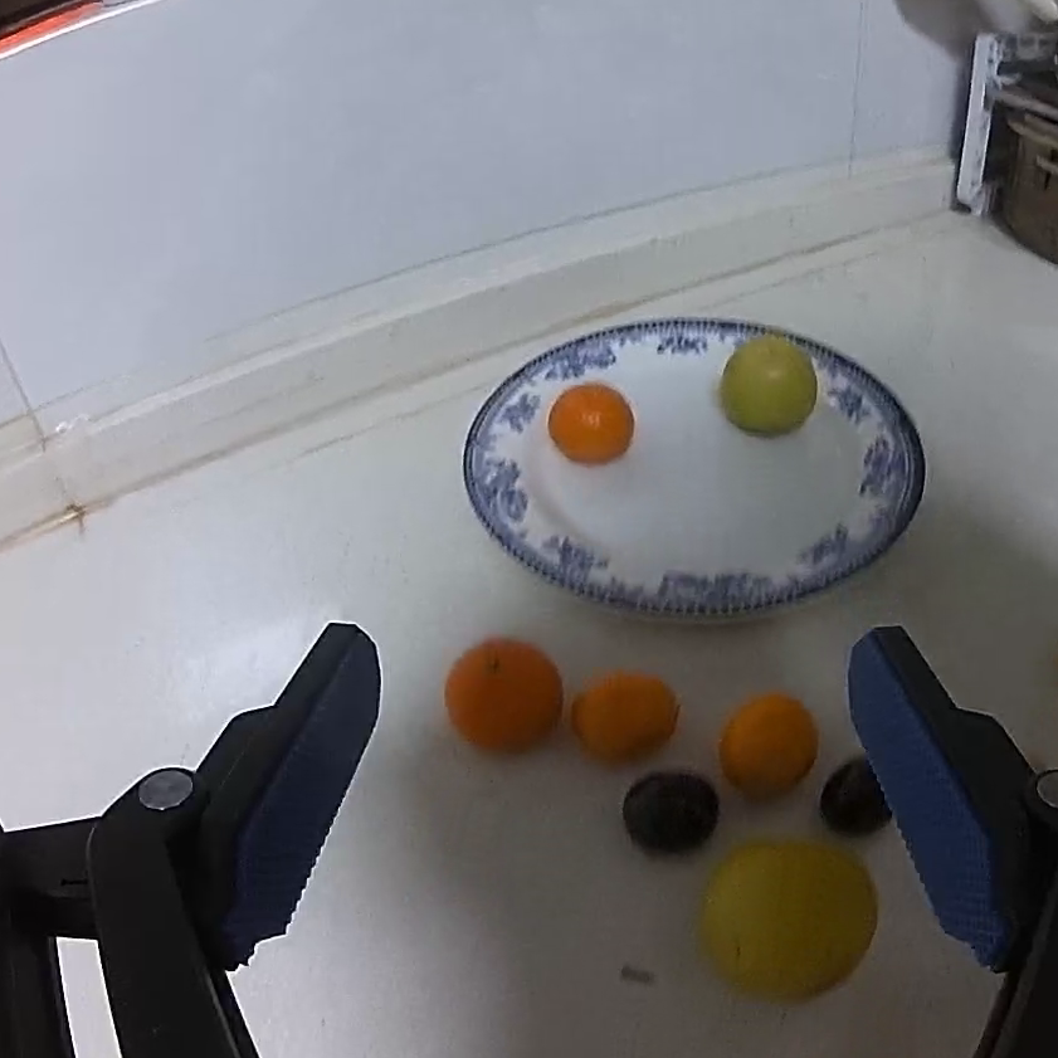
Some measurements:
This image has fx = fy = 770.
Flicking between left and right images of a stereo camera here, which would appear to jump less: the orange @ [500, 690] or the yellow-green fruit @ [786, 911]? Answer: The orange.
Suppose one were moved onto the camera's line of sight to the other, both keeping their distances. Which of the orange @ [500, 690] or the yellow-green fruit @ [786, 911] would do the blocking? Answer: The yellow-green fruit.
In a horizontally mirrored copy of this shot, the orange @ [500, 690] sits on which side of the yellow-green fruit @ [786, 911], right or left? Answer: Right.
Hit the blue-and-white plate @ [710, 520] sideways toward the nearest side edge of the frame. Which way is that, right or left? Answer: Right.
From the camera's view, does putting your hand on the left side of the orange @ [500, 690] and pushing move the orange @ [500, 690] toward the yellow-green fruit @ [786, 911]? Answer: Yes.
